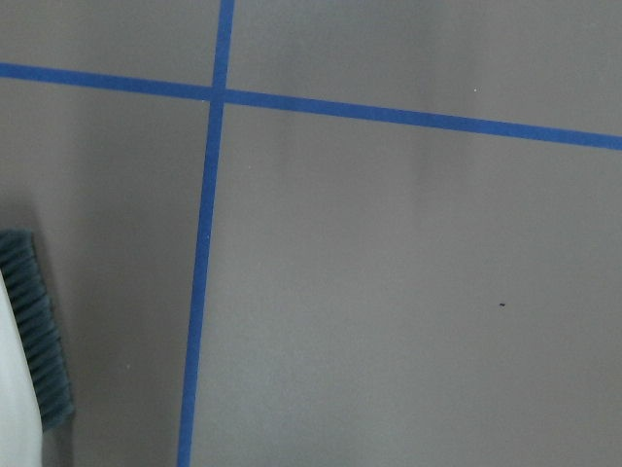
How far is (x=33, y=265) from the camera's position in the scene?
12.81 inches

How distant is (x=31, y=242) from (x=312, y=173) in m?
0.21

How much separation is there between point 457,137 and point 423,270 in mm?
104

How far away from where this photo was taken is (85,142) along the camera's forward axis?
1.074ft

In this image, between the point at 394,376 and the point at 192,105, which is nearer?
the point at 192,105

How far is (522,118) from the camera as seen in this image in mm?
338

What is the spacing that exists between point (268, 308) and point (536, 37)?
0.28m

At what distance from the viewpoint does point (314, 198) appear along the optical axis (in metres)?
0.34

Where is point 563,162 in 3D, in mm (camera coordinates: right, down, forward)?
(191, -53, 341)

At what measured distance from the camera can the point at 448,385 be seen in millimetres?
351

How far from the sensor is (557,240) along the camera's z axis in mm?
346

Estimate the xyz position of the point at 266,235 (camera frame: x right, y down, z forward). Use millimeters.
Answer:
(-34, 3, 338)

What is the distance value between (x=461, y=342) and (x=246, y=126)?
23.2 cm

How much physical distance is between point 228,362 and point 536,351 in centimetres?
24.0

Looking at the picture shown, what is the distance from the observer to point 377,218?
0.34m

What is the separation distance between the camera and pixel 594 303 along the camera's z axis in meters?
0.35

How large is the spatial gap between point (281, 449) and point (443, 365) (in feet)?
0.47

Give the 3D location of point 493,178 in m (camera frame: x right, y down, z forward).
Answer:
(0.137, -0.041, 0.340)

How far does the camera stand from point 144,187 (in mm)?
331
